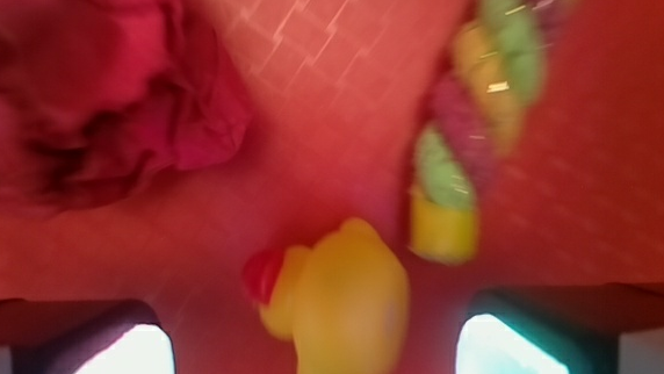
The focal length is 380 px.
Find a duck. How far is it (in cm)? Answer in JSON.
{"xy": [343, 311], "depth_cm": 6.5}
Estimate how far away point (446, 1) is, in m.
0.079
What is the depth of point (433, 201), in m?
0.076
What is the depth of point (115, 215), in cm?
8.5
